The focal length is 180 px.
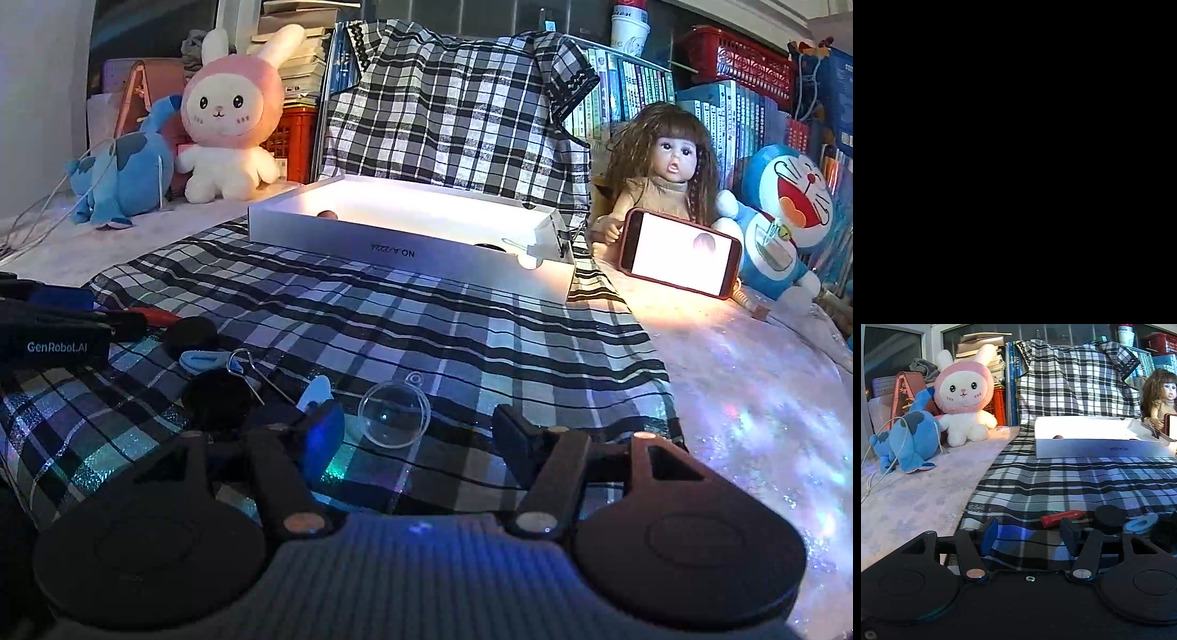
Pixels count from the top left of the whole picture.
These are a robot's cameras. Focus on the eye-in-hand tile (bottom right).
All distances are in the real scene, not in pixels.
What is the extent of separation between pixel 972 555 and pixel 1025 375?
0.538m

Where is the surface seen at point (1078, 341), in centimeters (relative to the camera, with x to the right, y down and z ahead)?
(27.5, -67.4, 63.8)

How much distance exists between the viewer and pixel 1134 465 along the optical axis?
252 millimetres

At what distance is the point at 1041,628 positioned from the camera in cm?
3.7

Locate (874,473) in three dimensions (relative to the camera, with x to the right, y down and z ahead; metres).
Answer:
(-0.371, -0.018, 0.355)

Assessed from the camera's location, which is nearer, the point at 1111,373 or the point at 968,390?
the point at 968,390

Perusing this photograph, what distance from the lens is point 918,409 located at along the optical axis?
1.295 ft

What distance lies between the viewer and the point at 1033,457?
32.4 cm

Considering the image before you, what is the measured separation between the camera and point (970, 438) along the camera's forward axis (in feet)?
1.557

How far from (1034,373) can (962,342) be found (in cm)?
29.4

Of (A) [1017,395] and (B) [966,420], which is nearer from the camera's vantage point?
(B) [966,420]

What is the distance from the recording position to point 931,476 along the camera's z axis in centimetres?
30.1

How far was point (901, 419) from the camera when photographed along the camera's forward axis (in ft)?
1.093

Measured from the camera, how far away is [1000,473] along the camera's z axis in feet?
0.882

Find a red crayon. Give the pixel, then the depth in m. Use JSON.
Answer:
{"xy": [1053, 519], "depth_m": 0.172}

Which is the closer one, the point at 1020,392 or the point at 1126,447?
the point at 1126,447

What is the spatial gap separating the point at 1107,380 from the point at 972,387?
411 mm

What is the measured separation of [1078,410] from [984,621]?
1.768 ft
